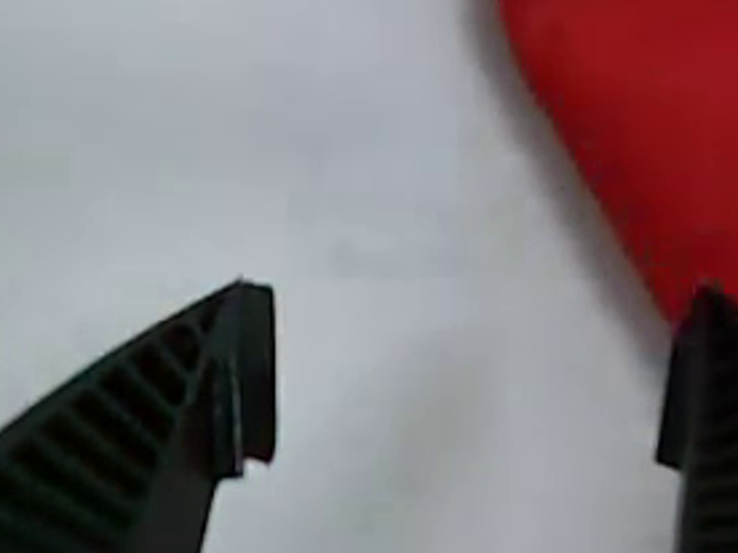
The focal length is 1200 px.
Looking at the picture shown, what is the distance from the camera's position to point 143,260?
17.6 centimetres

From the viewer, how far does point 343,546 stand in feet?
0.658

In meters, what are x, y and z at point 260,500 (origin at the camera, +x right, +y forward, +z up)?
(-0.017, 0.196, -0.035)

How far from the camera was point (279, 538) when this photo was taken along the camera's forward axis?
19.9 centimetres

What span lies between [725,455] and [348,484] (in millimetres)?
99

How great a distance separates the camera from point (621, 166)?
164 millimetres

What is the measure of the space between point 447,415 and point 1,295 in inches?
2.75

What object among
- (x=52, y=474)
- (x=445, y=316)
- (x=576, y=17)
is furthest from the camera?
(x=445, y=316)

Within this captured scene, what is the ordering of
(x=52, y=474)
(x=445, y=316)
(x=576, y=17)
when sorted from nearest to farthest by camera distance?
(x=52, y=474)
(x=576, y=17)
(x=445, y=316)

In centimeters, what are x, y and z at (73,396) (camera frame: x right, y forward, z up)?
(-2.7, 11.0, -1.1)

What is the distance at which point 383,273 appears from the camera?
0.178 meters

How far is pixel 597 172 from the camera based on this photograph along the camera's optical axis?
166mm

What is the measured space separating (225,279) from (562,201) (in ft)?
0.165

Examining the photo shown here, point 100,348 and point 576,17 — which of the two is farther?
point 100,348

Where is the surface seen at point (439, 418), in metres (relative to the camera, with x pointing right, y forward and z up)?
(0.011, 0.190, -0.022)

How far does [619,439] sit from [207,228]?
72 millimetres

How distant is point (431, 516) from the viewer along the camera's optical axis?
198 mm

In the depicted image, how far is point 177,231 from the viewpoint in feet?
0.572

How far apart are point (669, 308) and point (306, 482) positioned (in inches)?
2.48

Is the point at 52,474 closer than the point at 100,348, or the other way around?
the point at 52,474

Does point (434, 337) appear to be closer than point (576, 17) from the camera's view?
No

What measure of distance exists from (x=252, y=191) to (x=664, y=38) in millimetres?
60

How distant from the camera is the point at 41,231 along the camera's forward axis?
17.4 cm
